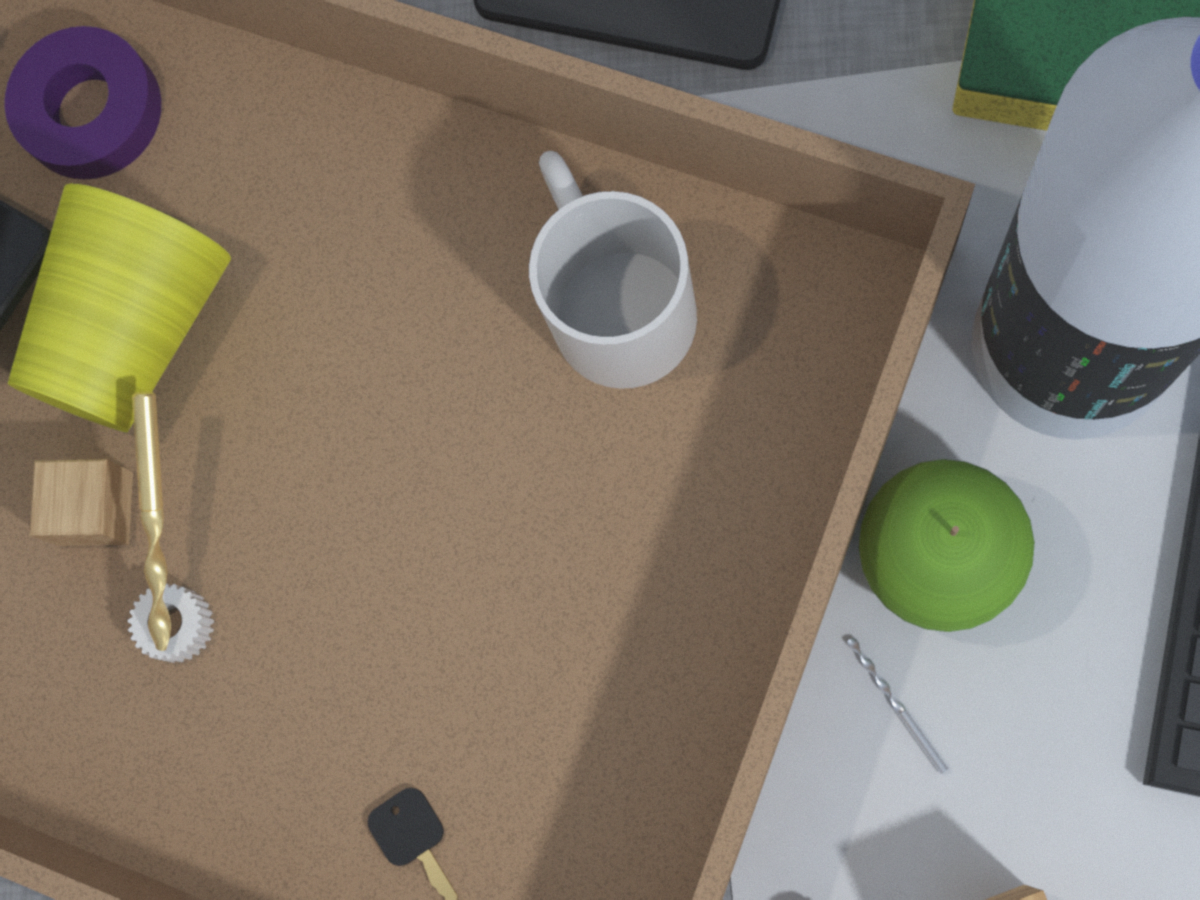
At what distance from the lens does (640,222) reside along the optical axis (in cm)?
74.1

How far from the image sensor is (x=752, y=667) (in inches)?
29.52

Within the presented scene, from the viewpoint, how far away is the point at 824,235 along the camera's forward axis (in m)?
0.785

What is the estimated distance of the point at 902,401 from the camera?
769 mm

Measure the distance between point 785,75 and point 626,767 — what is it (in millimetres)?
326

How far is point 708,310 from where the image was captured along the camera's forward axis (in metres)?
0.784

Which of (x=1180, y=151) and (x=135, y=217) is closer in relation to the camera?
(x=1180, y=151)

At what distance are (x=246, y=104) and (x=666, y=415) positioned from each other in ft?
0.835

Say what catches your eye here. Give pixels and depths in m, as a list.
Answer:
- cup (111, 304): 0.740 m
- block (81, 502): 0.761 m

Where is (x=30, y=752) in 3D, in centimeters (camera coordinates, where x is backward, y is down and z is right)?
(-77.5, 13.6, -25.5)

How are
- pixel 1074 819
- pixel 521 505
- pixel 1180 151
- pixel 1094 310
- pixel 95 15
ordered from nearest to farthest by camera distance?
pixel 1180 151 → pixel 1094 310 → pixel 1074 819 → pixel 521 505 → pixel 95 15

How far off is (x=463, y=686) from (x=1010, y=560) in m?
0.242

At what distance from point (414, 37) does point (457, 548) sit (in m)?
0.226

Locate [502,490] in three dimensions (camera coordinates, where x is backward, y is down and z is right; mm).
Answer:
(-777, 18, -44)

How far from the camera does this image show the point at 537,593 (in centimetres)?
76.6

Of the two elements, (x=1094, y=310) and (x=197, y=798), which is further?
(x=197, y=798)

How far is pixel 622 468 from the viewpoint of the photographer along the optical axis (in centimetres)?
77.3

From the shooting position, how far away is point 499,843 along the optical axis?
29.36 inches
